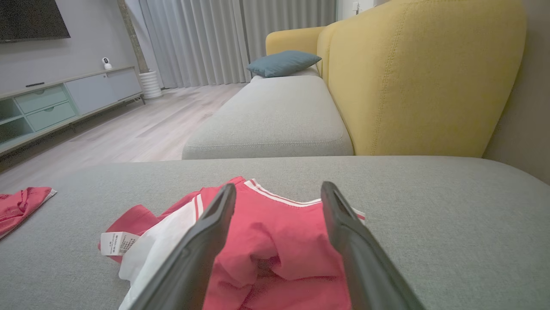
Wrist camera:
Prompt: Give me the range from the camera to the spot at pixel (162, 61).
Response: 362.3 cm

Prompt: Camera-to-spot at pixel (83, 296) range?
Response: 23.6 cm

Prompt: Guess how far the spot at pixel (270, 21) is from the lens.
Response: 317.8 cm

